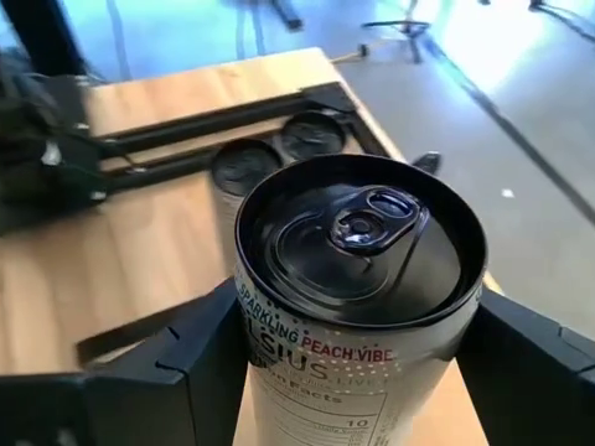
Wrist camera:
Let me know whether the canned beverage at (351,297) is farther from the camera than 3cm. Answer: yes
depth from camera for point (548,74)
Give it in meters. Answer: 2.123m
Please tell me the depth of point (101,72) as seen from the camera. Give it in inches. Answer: 71.2in
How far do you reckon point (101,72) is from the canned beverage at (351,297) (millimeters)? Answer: 2055mm
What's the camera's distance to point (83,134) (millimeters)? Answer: 457mm
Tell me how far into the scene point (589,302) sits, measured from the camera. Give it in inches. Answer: 53.2in
